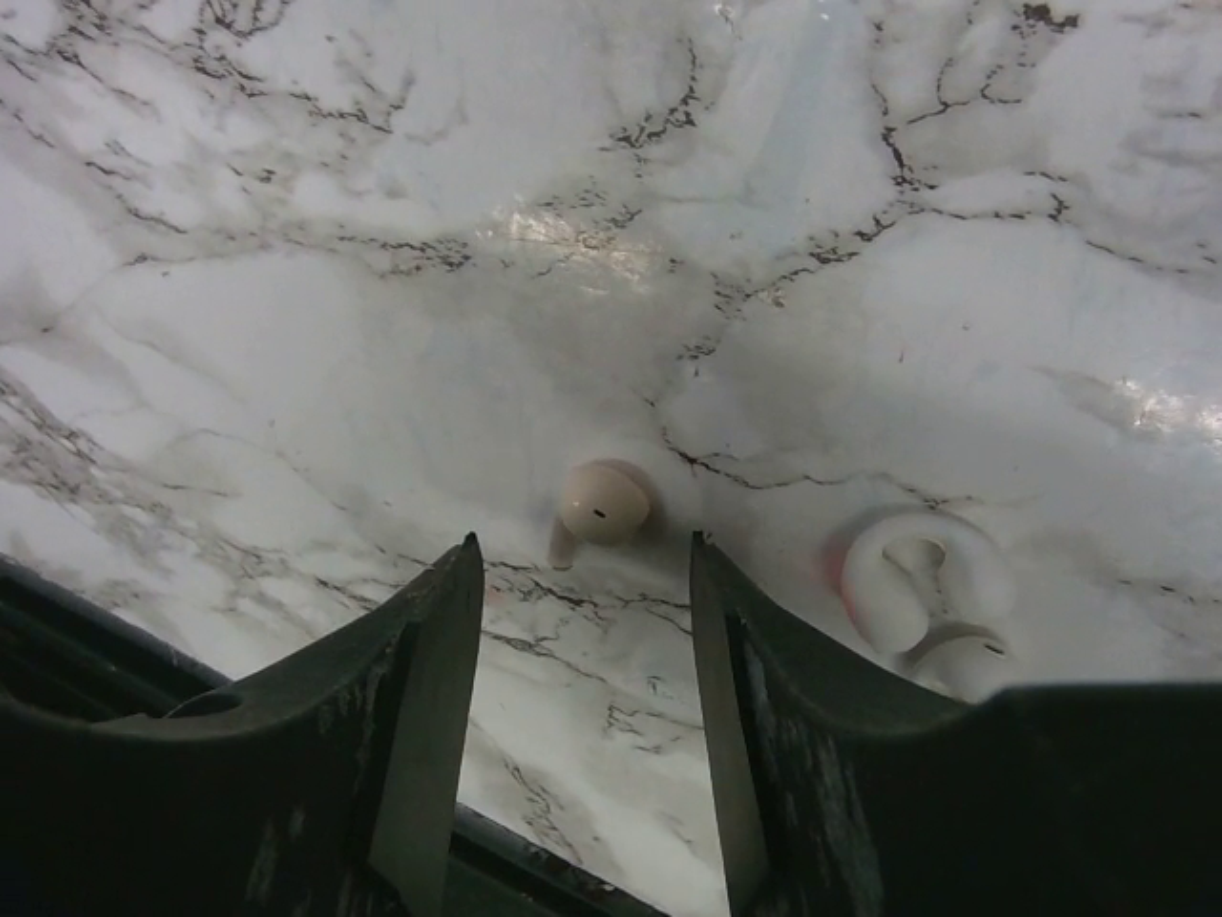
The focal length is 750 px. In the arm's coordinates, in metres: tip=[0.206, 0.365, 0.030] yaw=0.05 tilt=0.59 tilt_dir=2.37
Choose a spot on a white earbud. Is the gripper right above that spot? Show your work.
White earbud: at (604, 505)
Going straight down, the gripper lands at: (600, 544)
Gap right in the picture ~ 0.001 m
Gap up in the picture ~ 0.009 m
Picture right, in the arm's axes = (cos(yaw), sin(yaw)) = (cos(0.05), sin(0.05)) = (0.999, 0.050)
Picture up, in the arm's axes = (-sin(yaw), cos(yaw)) = (-0.050, 0.999)
Move = gap right * picture right + gap up * picture up = 0.001 * (0.999, 0.050) + 0.009 * (-0.050, 0.999) = (0.001, 0.009) m
Goal = tip + move = (0.206, 0.365) + (0.001, 0.009) = (0.207, 0.374) m
Distance to move = sqrt(0.001**2 + 0.009**2) = 0.009 m
Lined up (within 0.02 m)? 0.009 < 0.02, so yes
